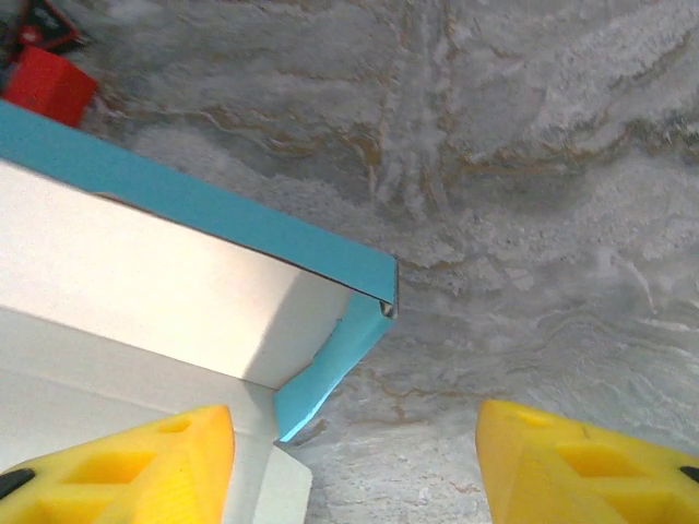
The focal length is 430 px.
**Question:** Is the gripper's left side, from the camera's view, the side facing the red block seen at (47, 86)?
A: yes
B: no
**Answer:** A

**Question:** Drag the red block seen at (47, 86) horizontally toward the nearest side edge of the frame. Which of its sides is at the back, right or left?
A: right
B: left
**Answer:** A

